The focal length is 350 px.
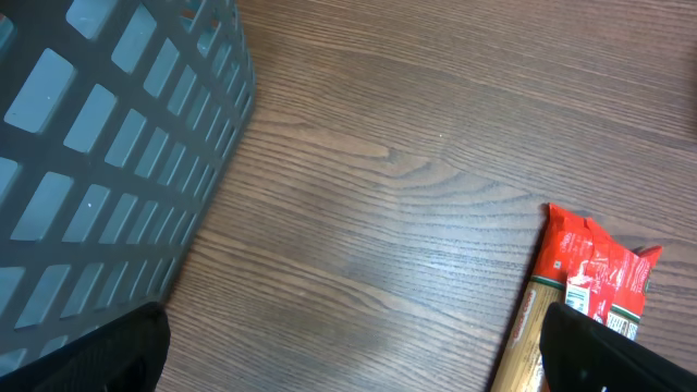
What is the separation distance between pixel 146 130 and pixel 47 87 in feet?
0.189

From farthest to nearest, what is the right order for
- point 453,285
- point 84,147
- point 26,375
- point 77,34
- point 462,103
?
point 462,103
point 453,285
point 84,147
point 77,34
point 26,375

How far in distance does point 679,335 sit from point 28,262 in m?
0.435

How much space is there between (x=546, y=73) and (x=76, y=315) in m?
0.404

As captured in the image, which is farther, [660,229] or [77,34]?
[660,229]

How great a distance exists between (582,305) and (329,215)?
0.680 ft

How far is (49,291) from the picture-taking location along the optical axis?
14.6cm

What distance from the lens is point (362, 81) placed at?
1.115 feet

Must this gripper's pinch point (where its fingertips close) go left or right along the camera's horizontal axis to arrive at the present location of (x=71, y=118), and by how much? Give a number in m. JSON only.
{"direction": "left", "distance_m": 0.097}

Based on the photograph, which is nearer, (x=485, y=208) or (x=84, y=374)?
(x=84, y=374)

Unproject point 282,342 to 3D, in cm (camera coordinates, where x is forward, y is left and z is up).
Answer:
(29.8, 5.7, -12.2)

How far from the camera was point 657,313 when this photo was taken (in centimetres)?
29.6

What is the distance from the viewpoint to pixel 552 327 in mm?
83

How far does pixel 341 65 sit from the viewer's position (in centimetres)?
34.3

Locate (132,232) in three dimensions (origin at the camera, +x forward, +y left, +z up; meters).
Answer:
(0.190, 0.118, -0.019)

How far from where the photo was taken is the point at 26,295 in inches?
5.31

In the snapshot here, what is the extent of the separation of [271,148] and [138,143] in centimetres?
16.6

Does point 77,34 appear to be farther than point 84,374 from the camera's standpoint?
Yes

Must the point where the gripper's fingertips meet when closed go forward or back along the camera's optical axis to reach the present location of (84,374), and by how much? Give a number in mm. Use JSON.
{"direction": "back", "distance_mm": 30}

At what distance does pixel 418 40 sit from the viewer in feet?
1.138

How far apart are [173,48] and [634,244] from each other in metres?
0.378

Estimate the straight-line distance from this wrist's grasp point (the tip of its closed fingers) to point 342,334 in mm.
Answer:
219

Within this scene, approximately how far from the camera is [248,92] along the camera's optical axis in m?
0.281

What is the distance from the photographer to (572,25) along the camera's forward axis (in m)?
0.347

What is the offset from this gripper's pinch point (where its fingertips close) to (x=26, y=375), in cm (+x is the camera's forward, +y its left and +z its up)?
(-3.7, 5.3, 0.4)

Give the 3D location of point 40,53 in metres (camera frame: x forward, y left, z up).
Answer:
(0.105, 0.093, 0.043)

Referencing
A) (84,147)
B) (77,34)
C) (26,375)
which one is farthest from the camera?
(84,147)
